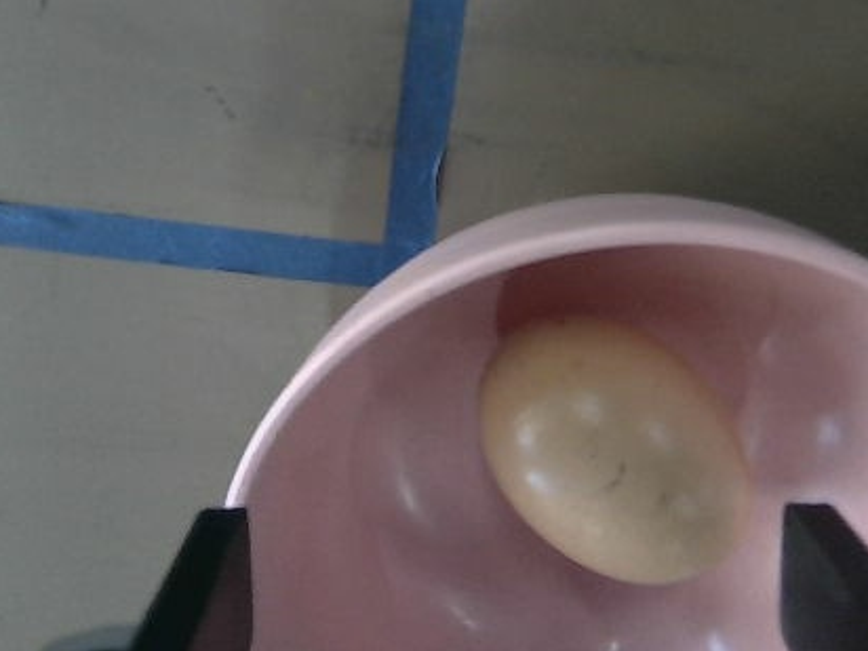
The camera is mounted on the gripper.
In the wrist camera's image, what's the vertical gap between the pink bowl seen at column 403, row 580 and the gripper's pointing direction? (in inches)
down: 0.9 in

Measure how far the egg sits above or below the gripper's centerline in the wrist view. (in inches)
up: 0.2 in

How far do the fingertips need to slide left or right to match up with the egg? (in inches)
right: 0.8 in

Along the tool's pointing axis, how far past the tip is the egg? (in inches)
1.1 in

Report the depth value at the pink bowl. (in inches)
7.6 in

